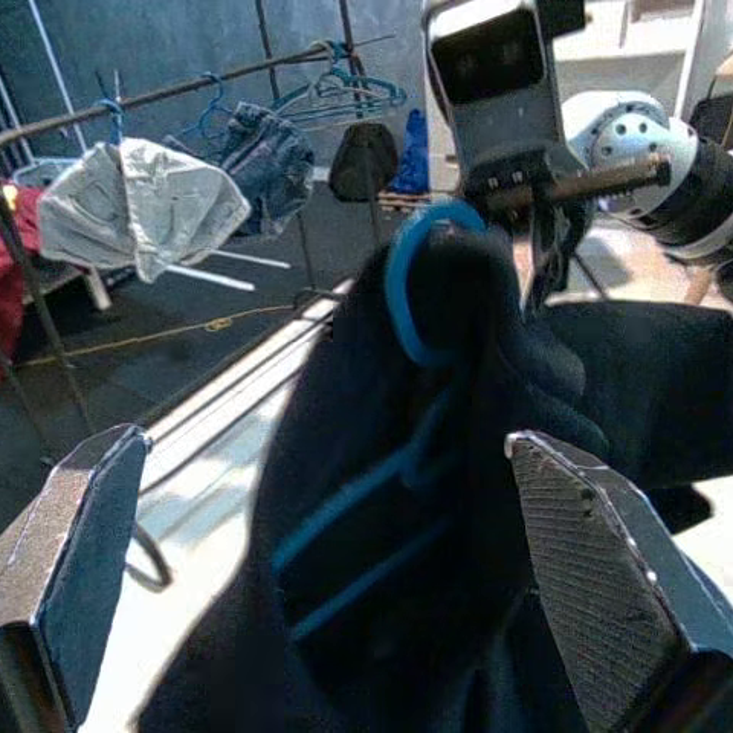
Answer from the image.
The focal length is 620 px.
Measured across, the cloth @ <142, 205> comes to 22 cm.
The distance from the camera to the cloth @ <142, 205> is 108 cm.
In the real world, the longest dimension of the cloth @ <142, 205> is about 33 cm.
